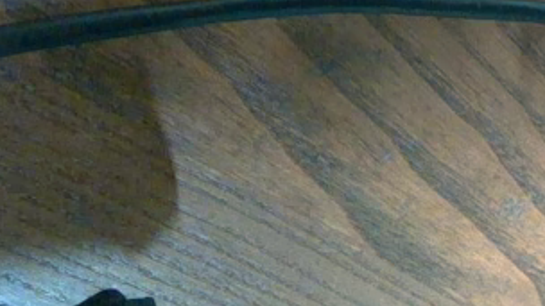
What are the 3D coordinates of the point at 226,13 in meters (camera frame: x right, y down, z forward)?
(-0.008, -0.025, 0.107)

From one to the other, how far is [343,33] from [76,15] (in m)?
0.048

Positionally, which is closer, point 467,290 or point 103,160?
point 103,160

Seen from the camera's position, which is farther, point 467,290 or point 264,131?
point 467,290

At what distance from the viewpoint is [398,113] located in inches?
4.89

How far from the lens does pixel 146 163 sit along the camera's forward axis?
0.113 metres

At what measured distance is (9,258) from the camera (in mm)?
111

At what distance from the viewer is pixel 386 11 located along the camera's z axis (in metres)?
0.116

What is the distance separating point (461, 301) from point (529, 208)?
0.030 meters

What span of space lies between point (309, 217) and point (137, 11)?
53 millimetres

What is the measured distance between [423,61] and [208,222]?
56 mm

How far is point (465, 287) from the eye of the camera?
14.6cm

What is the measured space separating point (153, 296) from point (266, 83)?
4.7 centimetres

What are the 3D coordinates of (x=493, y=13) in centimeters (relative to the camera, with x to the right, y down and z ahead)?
(4.9, -3.1, 12.3)

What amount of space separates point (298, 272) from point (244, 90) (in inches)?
1.68

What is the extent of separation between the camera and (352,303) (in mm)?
136

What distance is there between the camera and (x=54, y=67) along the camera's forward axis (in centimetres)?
10.3

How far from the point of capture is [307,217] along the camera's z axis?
0.126 metres

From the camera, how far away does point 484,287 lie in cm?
14.8

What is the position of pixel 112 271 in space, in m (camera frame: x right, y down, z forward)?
(-0.029, 0.022, 0.117)

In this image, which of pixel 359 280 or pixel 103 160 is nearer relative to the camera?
pixel 103 160
